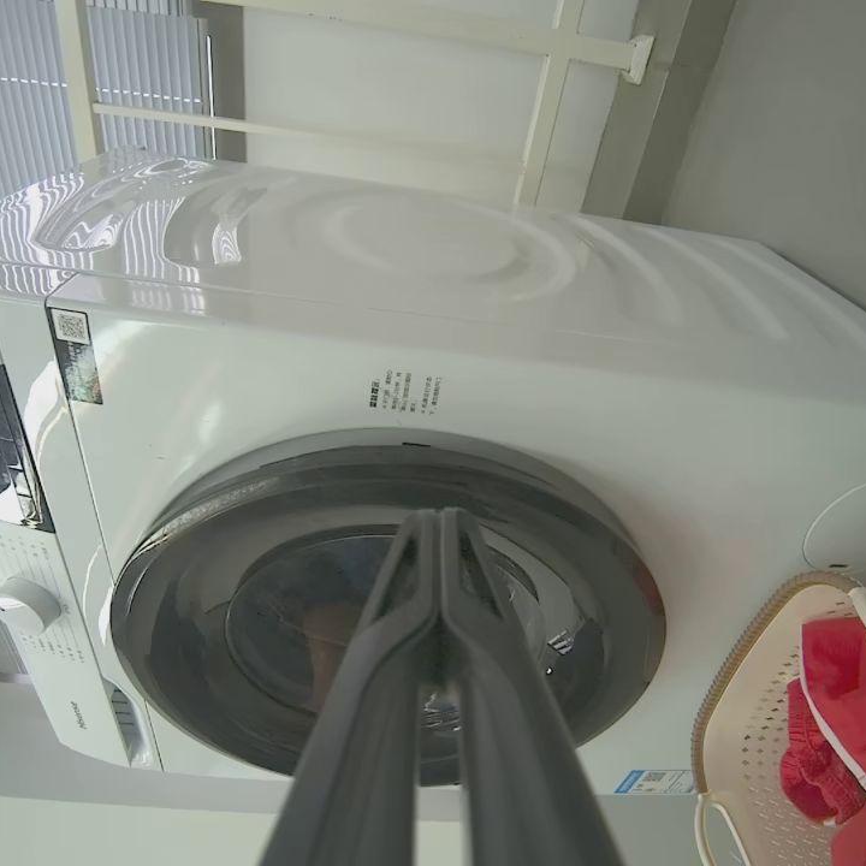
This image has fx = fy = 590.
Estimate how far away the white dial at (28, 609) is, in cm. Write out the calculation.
True span ≈ 5.3 cm
Edges: (3, 583), (46, 627)
Span in the image = √((46 − 3)² + (627 − 583)²) = 62 px
Depth = focal length × true span ÷ span in the image = 590 × 5.3 ÷ 62 = 50.4 cm
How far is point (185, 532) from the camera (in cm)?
42.3
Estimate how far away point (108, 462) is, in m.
0.430
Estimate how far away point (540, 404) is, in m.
0.403
